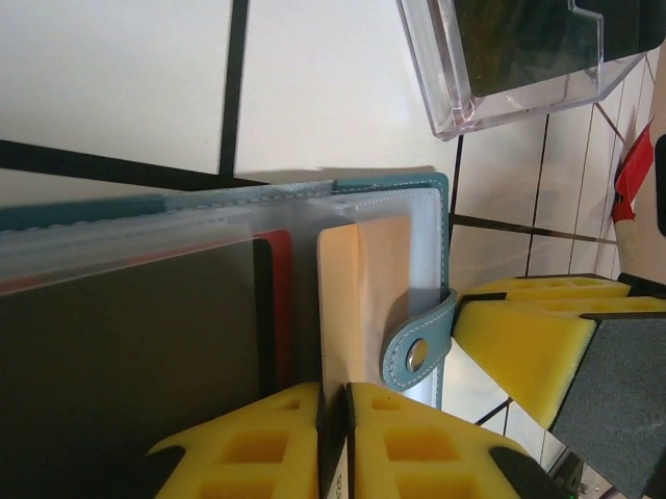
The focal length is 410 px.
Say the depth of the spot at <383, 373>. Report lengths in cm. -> 11.1 cm
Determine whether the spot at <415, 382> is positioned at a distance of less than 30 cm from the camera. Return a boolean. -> true
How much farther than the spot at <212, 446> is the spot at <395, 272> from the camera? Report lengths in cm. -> 5.3 cm
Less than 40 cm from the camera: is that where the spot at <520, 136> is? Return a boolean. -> true
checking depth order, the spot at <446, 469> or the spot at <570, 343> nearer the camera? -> the spot at <446, 469>
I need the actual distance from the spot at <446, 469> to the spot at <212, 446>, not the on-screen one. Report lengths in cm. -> 3.6 cm
